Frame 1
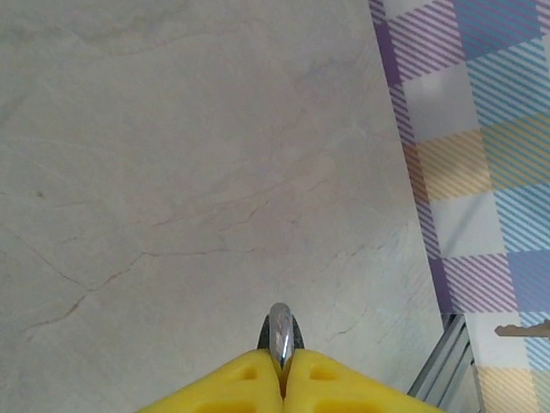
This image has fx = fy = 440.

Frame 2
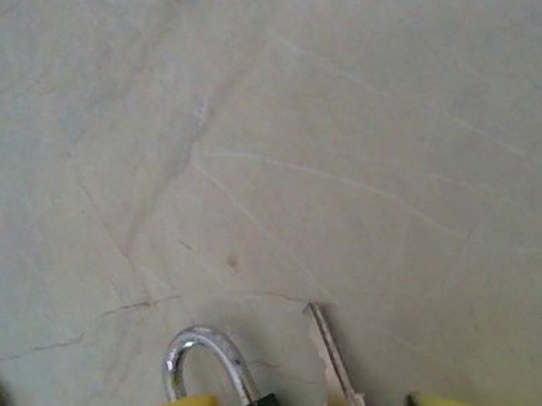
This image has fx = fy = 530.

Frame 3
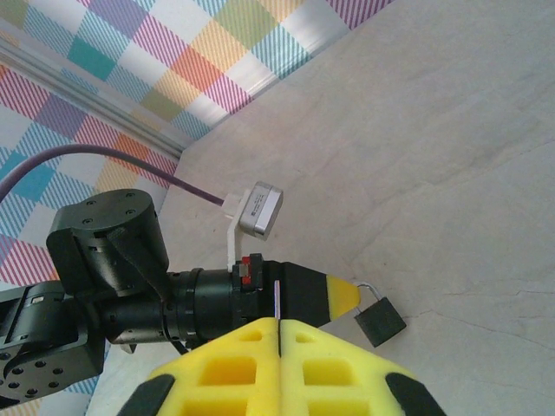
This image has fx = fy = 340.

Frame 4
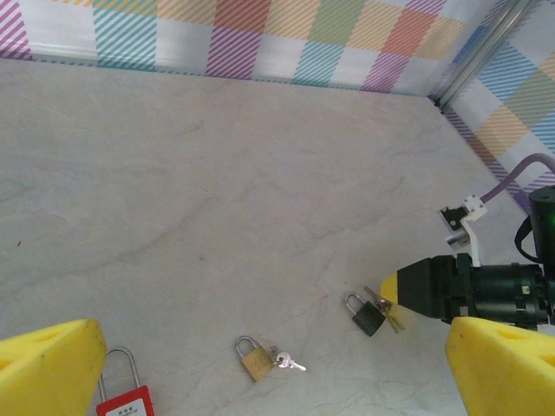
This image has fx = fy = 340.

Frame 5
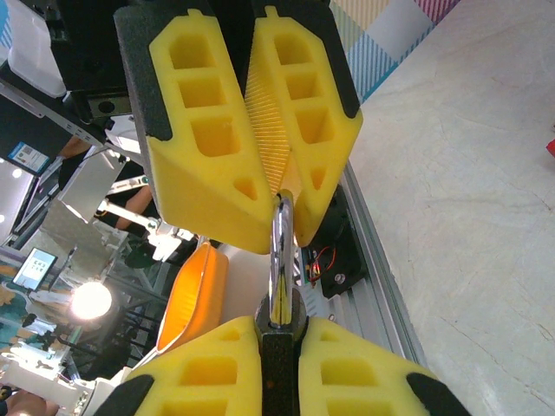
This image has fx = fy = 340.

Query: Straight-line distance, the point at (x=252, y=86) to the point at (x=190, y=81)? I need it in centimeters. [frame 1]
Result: 6.2 cm
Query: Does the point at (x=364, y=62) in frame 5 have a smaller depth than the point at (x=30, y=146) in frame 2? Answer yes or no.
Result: No
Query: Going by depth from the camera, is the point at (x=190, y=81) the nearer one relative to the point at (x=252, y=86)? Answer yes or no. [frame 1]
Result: Yes
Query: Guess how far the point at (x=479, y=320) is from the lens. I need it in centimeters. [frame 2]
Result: 9.1 cm
